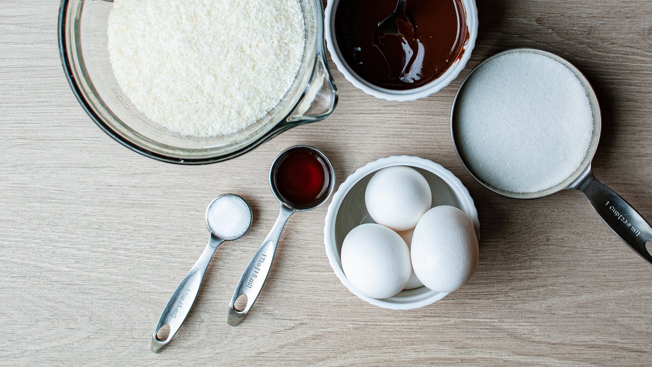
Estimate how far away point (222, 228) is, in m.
0.469
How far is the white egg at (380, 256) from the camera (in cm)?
43.8
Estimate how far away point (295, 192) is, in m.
0.469
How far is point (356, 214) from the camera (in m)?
0.454
